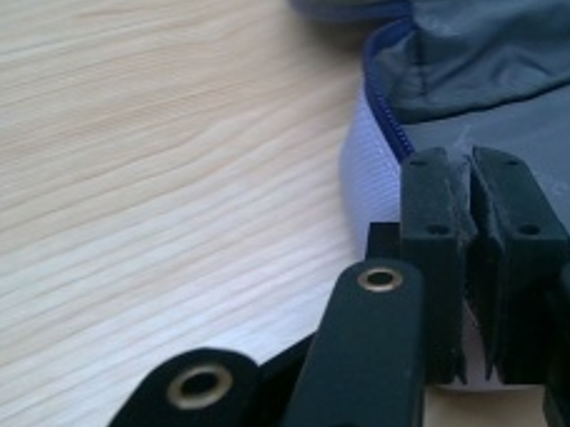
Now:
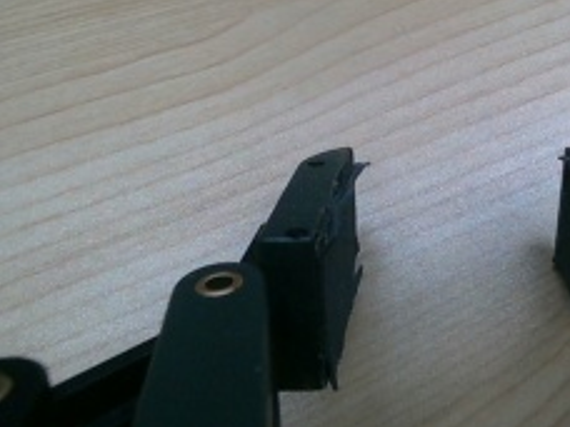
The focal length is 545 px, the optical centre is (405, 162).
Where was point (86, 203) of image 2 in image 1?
[89, 273]
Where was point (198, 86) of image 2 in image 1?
[173, 180]
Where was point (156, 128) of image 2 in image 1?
[141, 214]
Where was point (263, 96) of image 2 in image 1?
[221, 184]
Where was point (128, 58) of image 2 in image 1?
[120, 163]
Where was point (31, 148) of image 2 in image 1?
[47, 235]
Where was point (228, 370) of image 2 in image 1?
on the gripper
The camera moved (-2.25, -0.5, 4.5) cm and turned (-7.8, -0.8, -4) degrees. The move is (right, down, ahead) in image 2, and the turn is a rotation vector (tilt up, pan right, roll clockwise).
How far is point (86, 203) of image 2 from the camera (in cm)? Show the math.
Match in image 1: (89, 273)
Lens distortion: small
With the camera's turn undone = (89, 273) rotated by (7.8, 0.8, 4) degrees = (100, 175)
Parallax in y = 175 − 203 = -28 px
Pixels from centre = 175 − 162 = 13 px
Depth = (focal length × move down − pixels from centre × move ahead) ÷ parallax = (545 × (-0.5) − 13 × 4.5) ÷ (-28) = (-272.5 − 58.5) ÷ (-28) = -331 ÷ (-28) = 11.8 cm
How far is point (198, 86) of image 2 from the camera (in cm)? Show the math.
Match in image 1: (173, 180)
Lens distortion: small
With the camera's turn undone = (173, 180) rotated by (7.8, 0.8, 4) degrees = (182, 90)
Parallax in x = 182 − 198 = -16 px
Pixels from centre = 182 − 405 = -223 px
Depth = (focal length × move right − pixels from centre × move ahead) ÷ parallax = (545 × (-2.25) − (-223) × 4.5) ÷ (-16) = (-1226.25 − (-1003.5)) ÷ (-16) = -222.75 ÷ (-16) = 13.9 cm
